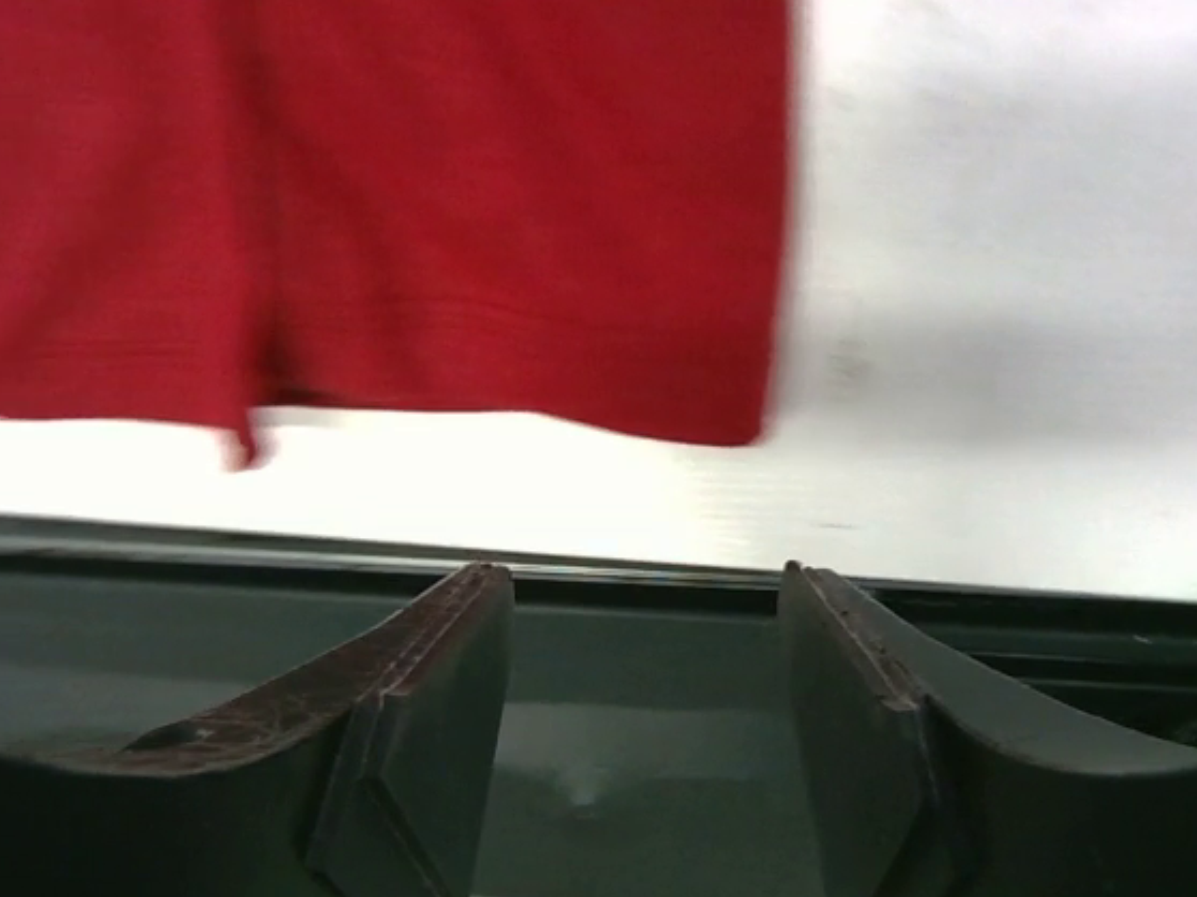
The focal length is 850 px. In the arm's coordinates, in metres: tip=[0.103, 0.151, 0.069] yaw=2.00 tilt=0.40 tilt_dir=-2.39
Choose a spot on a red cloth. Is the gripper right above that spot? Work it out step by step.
Red cloth: at (387, 181)
Spot straight below the gripper: (681, 410)
Error right in the image ≈ -0.067 m
Error up in the image ≈ 0.054 m
Image right, in the arm's axes = (cos(yaw), sin(yaw)) = (cos(2.00), sin(2.00)) = (-0.416, 0.909)
Image up, in the arm's axes = (-sin(yaw), cos(yaw)) = (-0.909, -0.416)
Move = error right × image right + error up × image up = -0.067 × (-0.416, 0.909) + 0.054 × (-0.909, -0.416) = (-0.021, -0.083) m
Goal = tip + move = (0.103, 0.151) + (-0.021, -0.083) = (0.082, 0.068) m
Distance to move = √((-0.021)² + (-0.083)²) = 0.086 m
Lined up (within 0.02 m)? 0.086 ≥ 0.02, so no
